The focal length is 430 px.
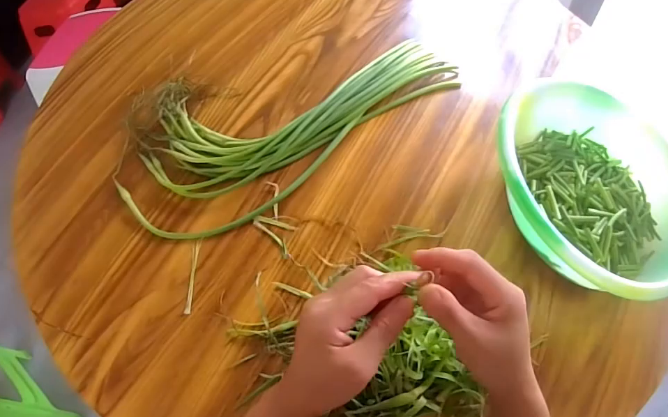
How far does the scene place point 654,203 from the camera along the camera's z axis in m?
0.459

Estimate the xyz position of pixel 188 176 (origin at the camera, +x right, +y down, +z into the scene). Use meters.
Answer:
(-0.173, -0.040, 0.490)

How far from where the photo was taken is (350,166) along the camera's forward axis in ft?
1.637

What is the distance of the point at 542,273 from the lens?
0.439 m

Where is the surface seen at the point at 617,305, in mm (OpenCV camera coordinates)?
(340, 106, 420)

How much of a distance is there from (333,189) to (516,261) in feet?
0.726

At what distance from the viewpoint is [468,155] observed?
52.0cm

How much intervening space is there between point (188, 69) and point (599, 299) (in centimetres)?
62.6

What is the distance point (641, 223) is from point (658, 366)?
18.3cm

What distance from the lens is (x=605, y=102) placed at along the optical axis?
486 mm

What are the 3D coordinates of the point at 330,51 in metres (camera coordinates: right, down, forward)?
(-0.004, -0.235, 0.611)

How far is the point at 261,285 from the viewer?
0.418m

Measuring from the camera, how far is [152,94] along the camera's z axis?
1.776 feet

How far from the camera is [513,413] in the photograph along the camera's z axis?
27.1 centimetres

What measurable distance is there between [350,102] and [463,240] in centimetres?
21.5

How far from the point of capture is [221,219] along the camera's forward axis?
0.454m
